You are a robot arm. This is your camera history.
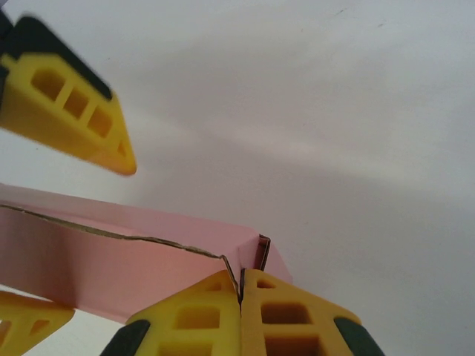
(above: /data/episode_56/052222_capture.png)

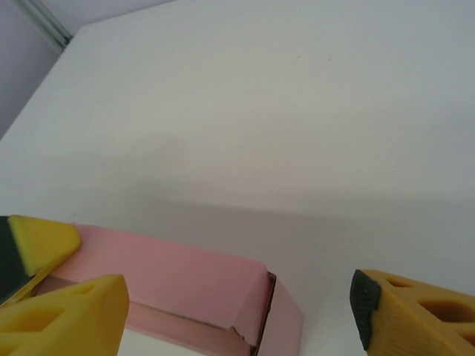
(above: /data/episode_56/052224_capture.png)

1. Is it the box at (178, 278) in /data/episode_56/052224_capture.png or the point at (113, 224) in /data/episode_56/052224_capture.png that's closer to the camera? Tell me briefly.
Looks like the box at (178, 278) in /data/episode_56/052224_capture.png.
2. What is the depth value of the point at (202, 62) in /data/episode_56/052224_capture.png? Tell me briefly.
0.422 meters from the camera.
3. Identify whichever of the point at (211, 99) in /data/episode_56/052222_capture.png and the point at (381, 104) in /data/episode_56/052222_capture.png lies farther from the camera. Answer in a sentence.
I'd go with the point at (211, 99) in /data/episode_56/052222_capture.png.
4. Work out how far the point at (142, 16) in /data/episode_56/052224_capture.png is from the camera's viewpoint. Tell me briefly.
About 0.578 meters.
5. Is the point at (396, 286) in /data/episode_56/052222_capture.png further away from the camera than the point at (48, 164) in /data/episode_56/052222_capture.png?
no
